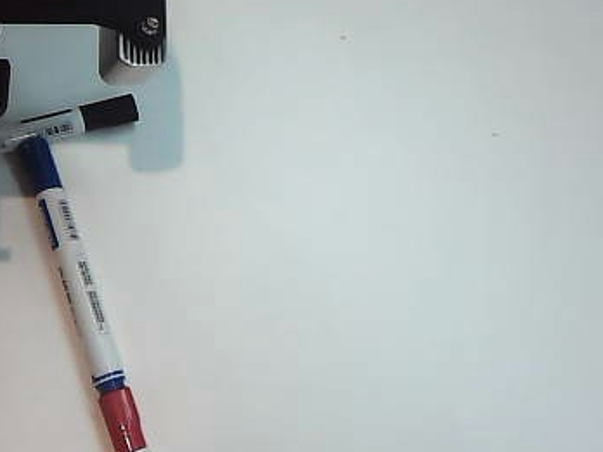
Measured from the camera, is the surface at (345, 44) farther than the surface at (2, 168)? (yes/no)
Yes
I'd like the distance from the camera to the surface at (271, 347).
About 43.5 centimeters
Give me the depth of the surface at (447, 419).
About 44.5 centimeters
